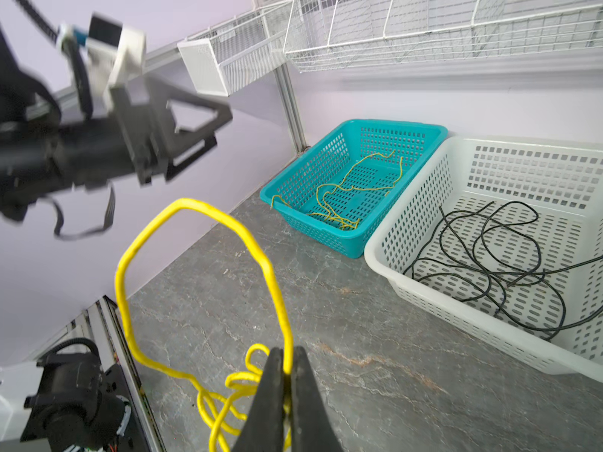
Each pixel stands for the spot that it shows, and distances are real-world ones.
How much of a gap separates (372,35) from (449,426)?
645 mm

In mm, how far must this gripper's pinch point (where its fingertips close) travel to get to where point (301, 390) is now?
24

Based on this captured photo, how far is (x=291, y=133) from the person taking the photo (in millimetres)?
881

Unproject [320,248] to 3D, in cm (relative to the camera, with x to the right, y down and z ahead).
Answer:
(3.9, 4.4, 54.3)

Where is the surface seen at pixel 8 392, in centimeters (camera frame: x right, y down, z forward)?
(-34.1, 18.2, 28.0)

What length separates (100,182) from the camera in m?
0.220

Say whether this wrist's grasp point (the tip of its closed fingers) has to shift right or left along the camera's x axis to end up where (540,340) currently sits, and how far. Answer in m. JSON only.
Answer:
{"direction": "right", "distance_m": 0.228}

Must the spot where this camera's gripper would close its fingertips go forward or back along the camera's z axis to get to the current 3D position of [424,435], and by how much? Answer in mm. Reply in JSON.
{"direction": "forward", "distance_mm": 213}

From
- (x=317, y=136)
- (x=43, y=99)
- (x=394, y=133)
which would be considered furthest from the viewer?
(x=317, y=136)

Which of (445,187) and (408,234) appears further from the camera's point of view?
(445,187)

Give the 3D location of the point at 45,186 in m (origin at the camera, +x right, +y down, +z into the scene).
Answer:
(-0.213, -0.031, 0.196)

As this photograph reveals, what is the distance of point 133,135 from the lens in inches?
8.12

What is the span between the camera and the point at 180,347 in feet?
1.531

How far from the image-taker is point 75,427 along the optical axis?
306 millimetres

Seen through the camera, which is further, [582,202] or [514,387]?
[582,202]

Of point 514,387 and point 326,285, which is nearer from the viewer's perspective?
point 514,387

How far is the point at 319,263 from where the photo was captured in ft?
1.694

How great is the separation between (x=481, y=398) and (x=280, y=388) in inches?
14.13

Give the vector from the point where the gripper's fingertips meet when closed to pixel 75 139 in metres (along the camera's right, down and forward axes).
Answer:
(-0.187, -0.117, 0.107)

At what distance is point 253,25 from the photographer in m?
0.649

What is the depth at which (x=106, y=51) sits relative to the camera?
8.44 inches

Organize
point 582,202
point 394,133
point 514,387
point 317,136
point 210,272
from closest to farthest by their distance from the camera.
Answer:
point 514,387 < point 582,202 < point 210,272 < point 394,133 < point 317,136

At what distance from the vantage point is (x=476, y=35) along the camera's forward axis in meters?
0.329

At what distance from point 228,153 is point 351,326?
1.815 ft

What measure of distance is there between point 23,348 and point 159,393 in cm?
39.1

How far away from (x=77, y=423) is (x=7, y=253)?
1.212 feet

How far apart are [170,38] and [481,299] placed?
0.764 m
